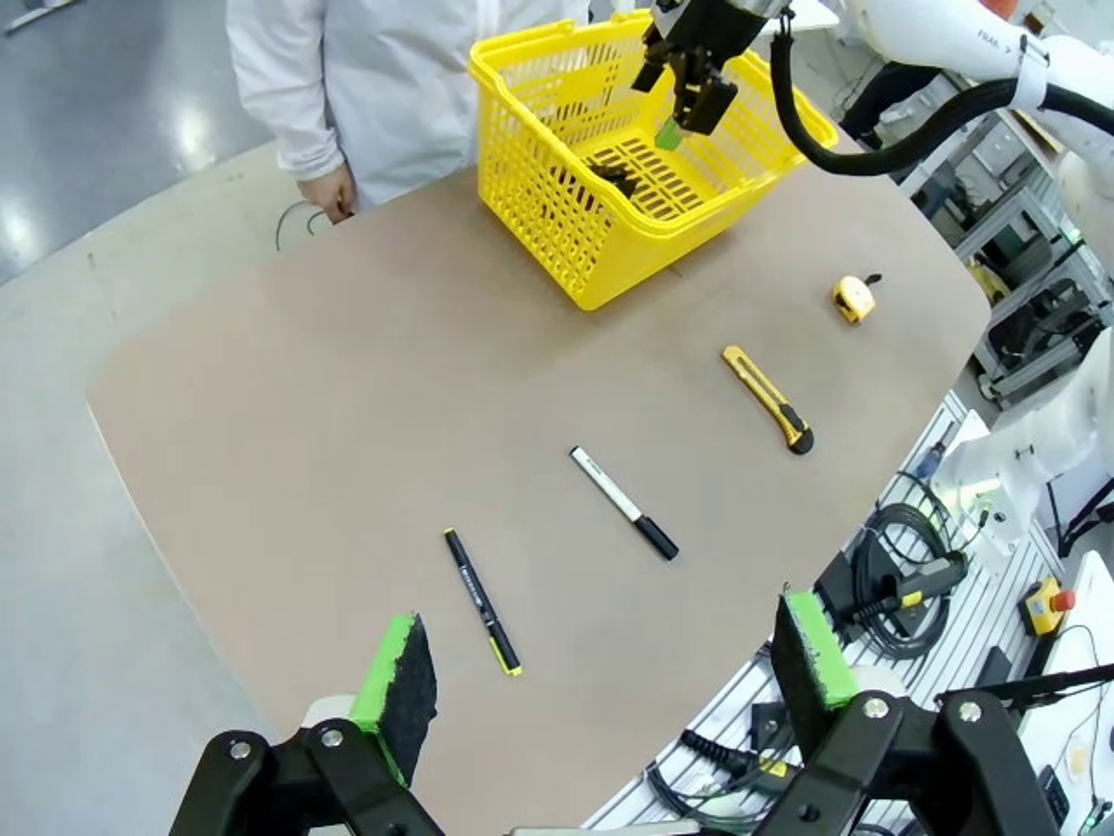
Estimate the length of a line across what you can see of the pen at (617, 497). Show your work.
True span ≈ 13.7 cm
Edge pixels: (571, 450), (675, 555)
Span in the image = √((675 - 571)² + (555 - 450)²) = 148 px
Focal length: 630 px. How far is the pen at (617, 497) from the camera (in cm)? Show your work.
Depth = focal length × true span / span in the image = 630 × 13.7 / 148 = 58.3 cm
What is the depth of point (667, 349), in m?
0.660
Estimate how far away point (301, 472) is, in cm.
50.9
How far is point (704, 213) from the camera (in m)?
0.487
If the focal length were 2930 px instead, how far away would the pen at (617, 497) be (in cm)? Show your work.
Depth = focal length × true span / span in the image = 2930 × 13.7 / 148 = 271.2 cm
